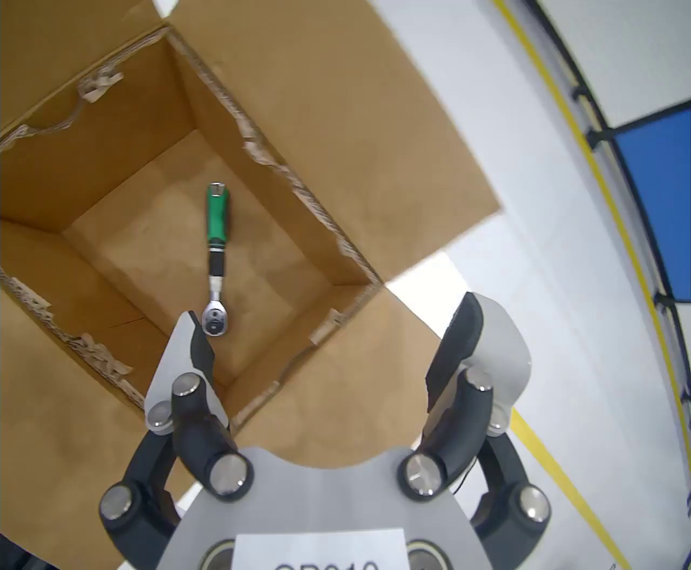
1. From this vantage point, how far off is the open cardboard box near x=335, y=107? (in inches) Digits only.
7.8
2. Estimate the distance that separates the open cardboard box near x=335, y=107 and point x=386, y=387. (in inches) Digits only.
9.4
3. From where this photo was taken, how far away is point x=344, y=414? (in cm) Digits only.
23.8
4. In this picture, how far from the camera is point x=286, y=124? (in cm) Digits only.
21.4
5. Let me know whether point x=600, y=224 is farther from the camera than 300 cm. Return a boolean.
False
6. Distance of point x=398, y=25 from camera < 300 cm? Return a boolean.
True
